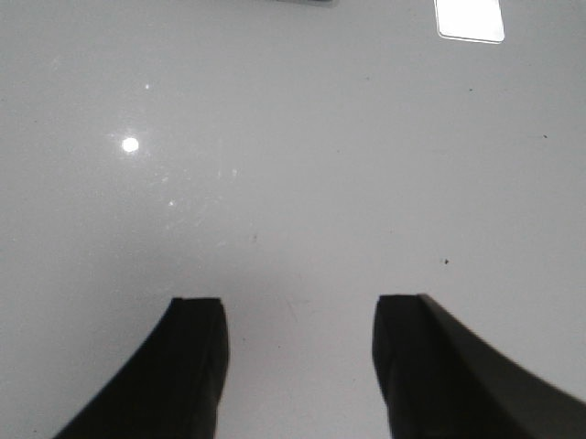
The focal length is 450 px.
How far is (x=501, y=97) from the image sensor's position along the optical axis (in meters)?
0.422

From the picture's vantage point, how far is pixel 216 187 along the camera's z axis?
35.7cm

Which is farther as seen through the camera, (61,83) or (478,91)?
(478,91)

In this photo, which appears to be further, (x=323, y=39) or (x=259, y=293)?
(x=323, y=39)

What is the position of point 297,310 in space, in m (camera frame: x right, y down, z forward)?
(0.005, 0.073, 0.325)

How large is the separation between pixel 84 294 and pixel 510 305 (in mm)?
311

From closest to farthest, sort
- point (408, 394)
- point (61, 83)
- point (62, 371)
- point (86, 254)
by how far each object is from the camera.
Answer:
point (408, 394) < point (62, 371) < point (86, 254) < point (61, 83)

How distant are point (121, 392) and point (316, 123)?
0.332m

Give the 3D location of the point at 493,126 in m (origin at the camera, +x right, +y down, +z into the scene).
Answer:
(0.182, -0.074, 0.408)

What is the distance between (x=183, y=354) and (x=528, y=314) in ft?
1.072

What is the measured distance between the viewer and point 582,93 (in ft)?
1.424

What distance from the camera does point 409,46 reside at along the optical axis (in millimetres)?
435

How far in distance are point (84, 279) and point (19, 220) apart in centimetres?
6.7

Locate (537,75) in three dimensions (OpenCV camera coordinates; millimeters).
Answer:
(237, -128, 437)

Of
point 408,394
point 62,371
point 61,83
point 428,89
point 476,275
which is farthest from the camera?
point 428,89

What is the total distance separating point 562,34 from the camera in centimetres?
46.2

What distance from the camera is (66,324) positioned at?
0.306 meters

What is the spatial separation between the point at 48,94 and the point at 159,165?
11.4 cm

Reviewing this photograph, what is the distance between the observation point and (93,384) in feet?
0.964

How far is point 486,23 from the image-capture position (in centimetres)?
45.8

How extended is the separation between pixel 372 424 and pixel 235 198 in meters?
0.187

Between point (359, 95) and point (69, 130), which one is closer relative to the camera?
point (69, 130)

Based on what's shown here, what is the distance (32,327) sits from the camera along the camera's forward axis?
0.996 ft
